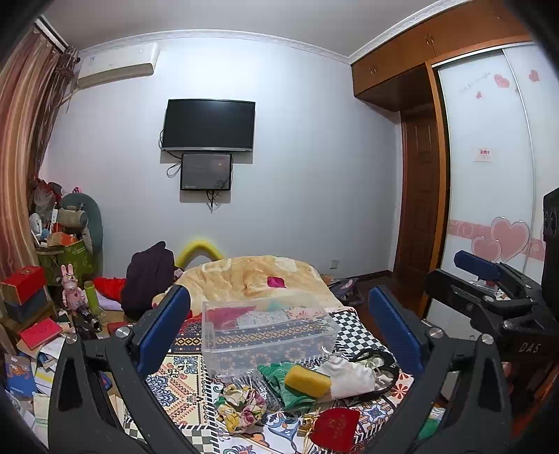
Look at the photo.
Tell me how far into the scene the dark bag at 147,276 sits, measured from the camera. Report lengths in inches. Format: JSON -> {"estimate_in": 33.3}
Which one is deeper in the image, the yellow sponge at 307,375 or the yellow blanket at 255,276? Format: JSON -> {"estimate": "yellow blanket"}
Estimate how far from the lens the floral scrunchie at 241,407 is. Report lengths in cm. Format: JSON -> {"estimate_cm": 22.2}
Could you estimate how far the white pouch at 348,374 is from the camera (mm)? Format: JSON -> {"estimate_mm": 265}
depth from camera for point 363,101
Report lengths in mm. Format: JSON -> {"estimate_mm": 1967}
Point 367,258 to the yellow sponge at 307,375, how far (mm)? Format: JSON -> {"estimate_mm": 2237}
